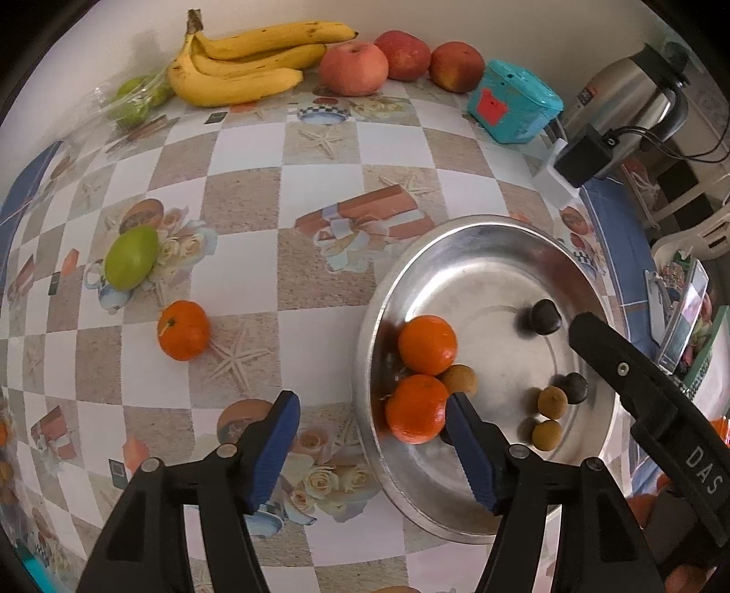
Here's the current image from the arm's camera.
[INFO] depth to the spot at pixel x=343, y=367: 0.18 meters
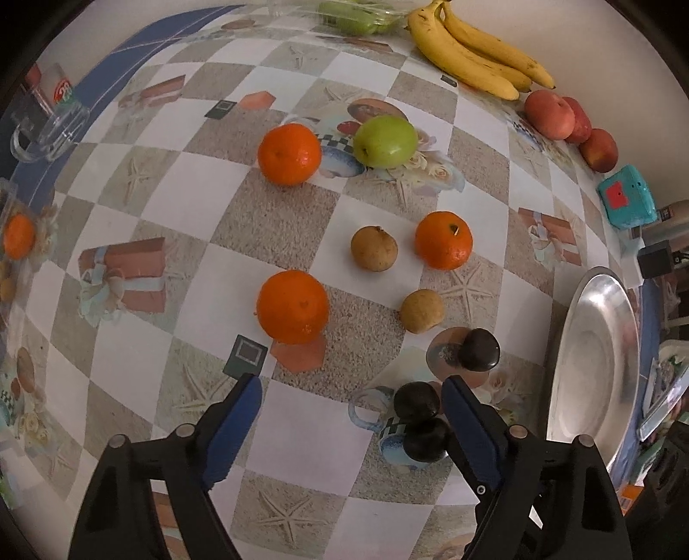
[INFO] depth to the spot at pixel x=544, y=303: 0.18 meters
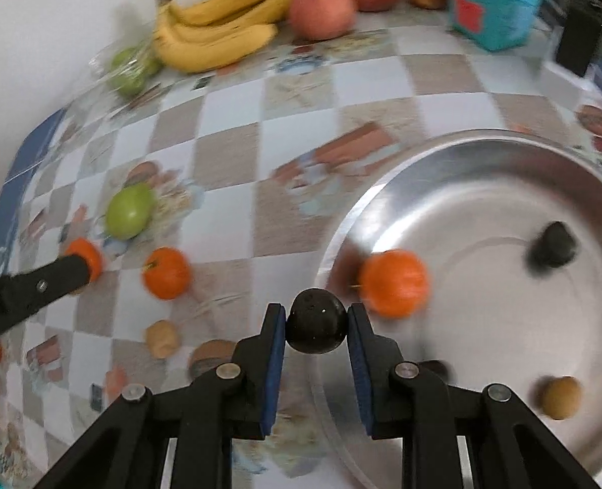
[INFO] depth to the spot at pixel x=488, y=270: 0.16 meters
